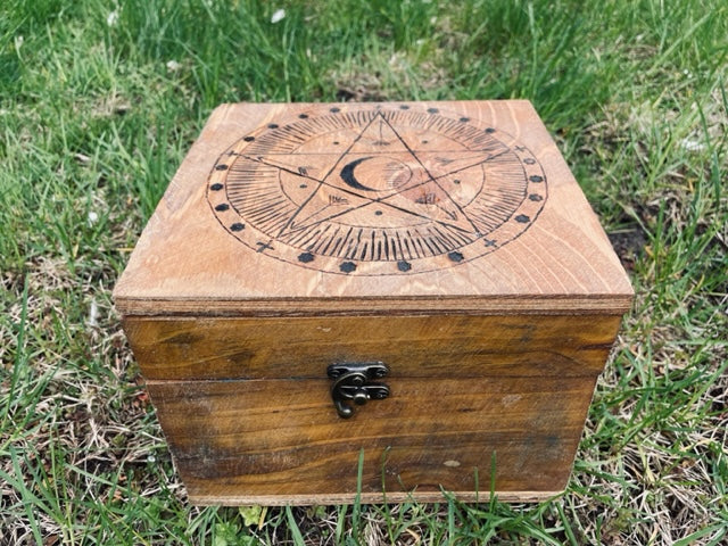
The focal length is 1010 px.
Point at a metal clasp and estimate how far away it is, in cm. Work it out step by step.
Pixel: (356, 385)
Endpoints: (331, 397), (388, 369)
Apparent size = √((388 - 331)² + (397 - 369)²) = 64 px
Actual size ≈ 2.8 cm
Distance from the camera = focal length × actual size / apparent size = 1010 × 2.8 / 64 = 44.2 cm
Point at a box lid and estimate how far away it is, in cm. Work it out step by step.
Pixel: (373, 218)
Endpoints: (146, 228), (596, 218)
Apparent size = √((596 - 146)² + (228 - 218)²) = 450 px
Actual size ≈ 20.9 cm
Distance from the camera = focal length × actual size / apparent size = 1010 × 20.9 / 450 = 46.9 cm
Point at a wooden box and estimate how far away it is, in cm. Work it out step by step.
Pixel: (374, 305)
Endpoints: (120, 309), (629, 296)
Apparent size = √((629 - 120)² + (309 - 296)²) = 509 px
Actual size ≈ 23.3 cm
Distance from the camera = focal length × actual size / apparent size = 1010 × 23.3 / 509 = 46.2 cm
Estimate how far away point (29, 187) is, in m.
0.64
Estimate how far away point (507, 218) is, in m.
0.47
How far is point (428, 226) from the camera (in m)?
0.46
